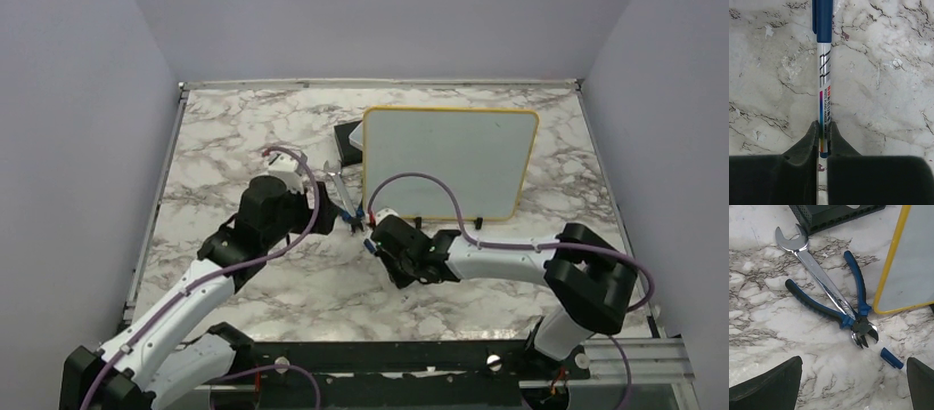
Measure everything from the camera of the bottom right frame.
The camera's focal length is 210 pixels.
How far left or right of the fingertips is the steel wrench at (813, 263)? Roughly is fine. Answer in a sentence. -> Measured sideways from the fingers, the position of the steel wrench at (813, 263) is 0.07 metres to the left.
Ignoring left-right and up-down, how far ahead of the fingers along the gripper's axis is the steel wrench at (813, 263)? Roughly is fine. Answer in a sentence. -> The along-axis distance from the fingertips to the steel wrench at (813, 263) works out to 0.20 metres.
